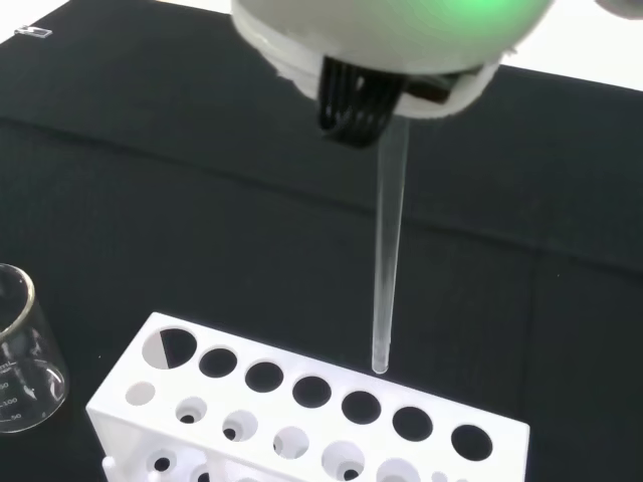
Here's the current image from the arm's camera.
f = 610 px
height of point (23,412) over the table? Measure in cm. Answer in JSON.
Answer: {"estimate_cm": 1.8}
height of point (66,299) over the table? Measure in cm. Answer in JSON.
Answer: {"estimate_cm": 0.0}
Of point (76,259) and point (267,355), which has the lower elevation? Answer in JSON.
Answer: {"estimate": "point (76,259)"}
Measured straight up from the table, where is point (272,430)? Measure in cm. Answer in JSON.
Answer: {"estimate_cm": 9.0}
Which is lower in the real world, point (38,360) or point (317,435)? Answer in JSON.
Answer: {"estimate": "point (38,360)"}
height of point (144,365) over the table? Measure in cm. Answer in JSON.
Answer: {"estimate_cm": 8.9}
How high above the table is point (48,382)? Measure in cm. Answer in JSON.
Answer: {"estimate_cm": 2.7}
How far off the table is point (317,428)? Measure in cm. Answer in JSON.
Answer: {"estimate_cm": 9.1}
